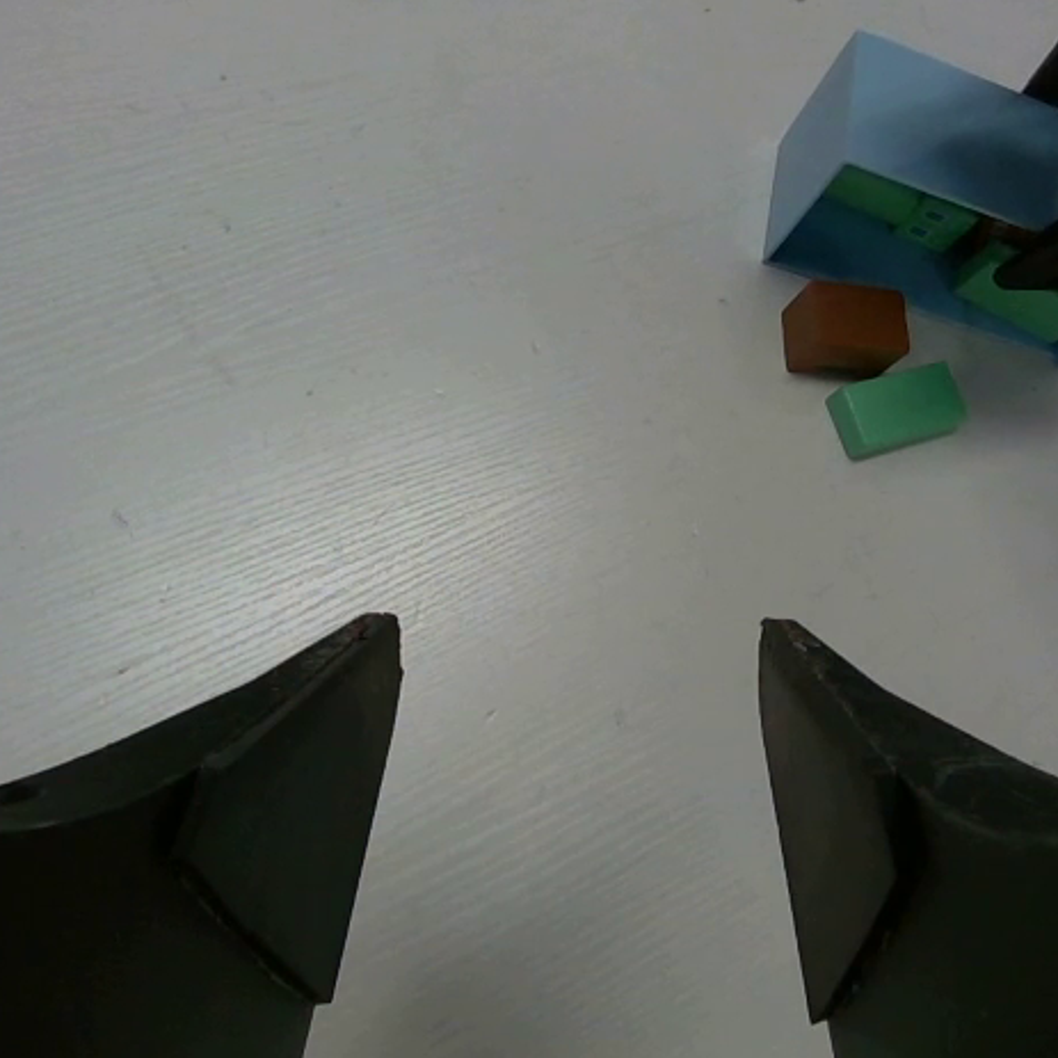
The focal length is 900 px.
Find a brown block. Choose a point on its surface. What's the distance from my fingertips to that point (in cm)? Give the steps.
Where the fingertips would meet: pixel (574, 637), depth ≈ 14.9 cm
Brown block: pixel (839, 327), depth ≈ 37.4 cm
Forward = object depth - fingertip depth = 37.4 - 14.9 = 22.5 cm
Right of the fingertips ≈ 10.3 cm
Down from the fingertips ≈ -10.4 cm
Distance = √(forward² + right² + down²) = √(22.5² + 10.3² + (-10.4)²) = 26.8 cm
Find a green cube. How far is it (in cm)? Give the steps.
Position in the image: (890, 412)
Opposite edges: (888, 376), (907, 444)
Apparent size = √((907 - 888)² + (444 - 376)²) = 71 px
Actual size ≈ 3.1 cm
Distance from the camera = focal length · actual size / apparent size = 900 · 3.1 / 71 = 39.3 cm
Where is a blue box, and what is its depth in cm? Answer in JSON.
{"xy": [894, 115], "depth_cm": 35.6}
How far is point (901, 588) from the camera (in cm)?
38.7
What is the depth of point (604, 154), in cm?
39.9
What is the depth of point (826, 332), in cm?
37.3
